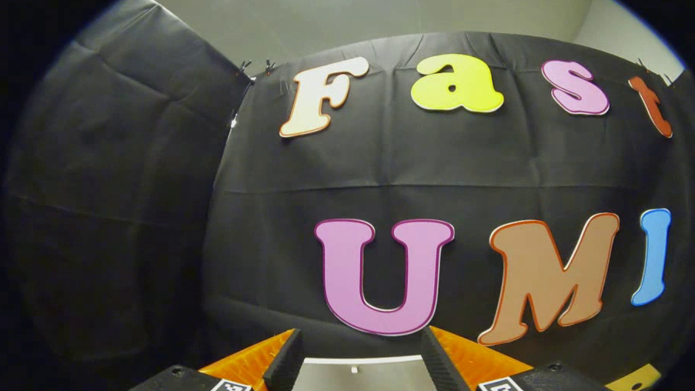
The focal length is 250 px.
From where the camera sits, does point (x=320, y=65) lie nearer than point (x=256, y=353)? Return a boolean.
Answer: false
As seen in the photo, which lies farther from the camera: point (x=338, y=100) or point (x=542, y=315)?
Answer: point (x=338, y=100)
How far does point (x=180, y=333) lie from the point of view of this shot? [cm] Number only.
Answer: 48.8
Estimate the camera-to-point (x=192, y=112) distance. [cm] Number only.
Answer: 59.5
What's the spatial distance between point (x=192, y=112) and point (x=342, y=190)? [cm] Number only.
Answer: 54.6
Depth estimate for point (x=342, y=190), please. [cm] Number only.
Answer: 55.5
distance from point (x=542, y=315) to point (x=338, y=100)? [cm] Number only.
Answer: 77.9
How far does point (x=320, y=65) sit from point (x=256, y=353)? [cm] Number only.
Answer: 89.2
